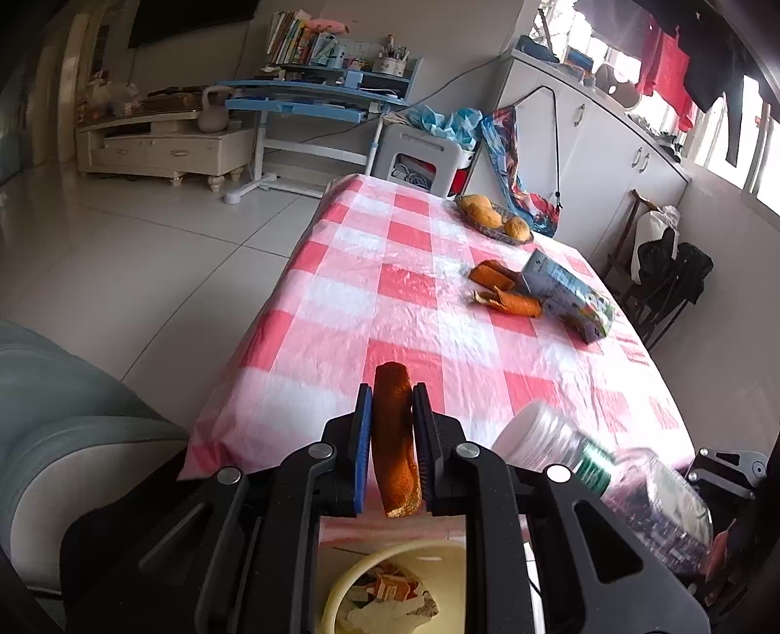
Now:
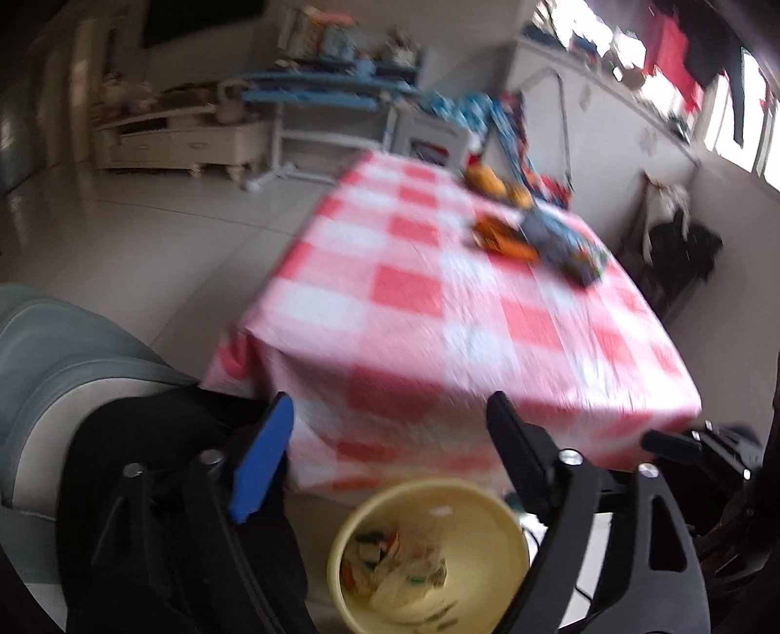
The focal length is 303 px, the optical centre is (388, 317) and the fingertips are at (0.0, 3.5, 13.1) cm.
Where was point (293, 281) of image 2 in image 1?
[269, 371]
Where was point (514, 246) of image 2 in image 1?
[517, 300]
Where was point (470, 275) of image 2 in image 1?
[471, 345]
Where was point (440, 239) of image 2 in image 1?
[436, 296]
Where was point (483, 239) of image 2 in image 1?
[484, 293]
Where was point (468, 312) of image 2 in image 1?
[471, 399]
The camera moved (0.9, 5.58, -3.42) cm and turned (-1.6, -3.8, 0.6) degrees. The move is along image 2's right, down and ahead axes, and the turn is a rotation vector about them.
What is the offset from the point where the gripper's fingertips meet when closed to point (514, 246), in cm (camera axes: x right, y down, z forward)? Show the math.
In image 1: (517, 300)
Lens distortion: too large to triangulate
Estimated depth ≈ 32.2 cm
Right of the camera ≈ 14.6 cm
Down from the camera ≈ -8.3 cm
Offset = (right, down, depth) - fingertips = (14.6, -8.3, 32.2) - (0.0, 3.5, 13.1) = (14.6, -11.8, 19.1) cm
If I closed now, would that point be between the fingertips? no
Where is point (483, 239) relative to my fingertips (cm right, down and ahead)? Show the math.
In image 1: (484, 293)
Lens distortion: too large to triangulate
Estimated depth ≈ 33.2 cm
Right of the camera ≈ 11.1 cm
Down from the camera ≈ -9.1 cm
Offset = (right, down, depth) - fingertips = (11.1, -9.1, 33.2) - (0.0, 3.5, 13.1) = (11.1, -12.6, 20.1) cm
If I closed now, would that point be between the fingertips? no
